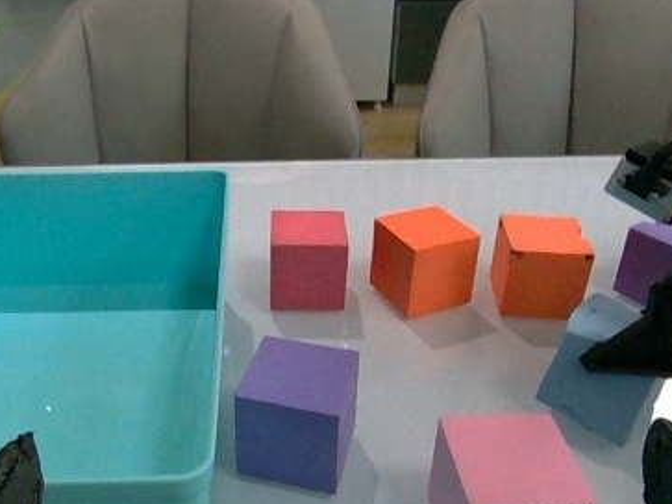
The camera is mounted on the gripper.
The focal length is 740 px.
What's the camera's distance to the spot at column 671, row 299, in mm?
~416mm.
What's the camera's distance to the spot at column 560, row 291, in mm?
~574mm.
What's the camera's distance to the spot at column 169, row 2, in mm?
~1011mm.
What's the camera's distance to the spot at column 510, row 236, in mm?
~575mm.
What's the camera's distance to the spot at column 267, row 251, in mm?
~665mm.
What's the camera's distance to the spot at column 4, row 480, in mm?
~84mm.
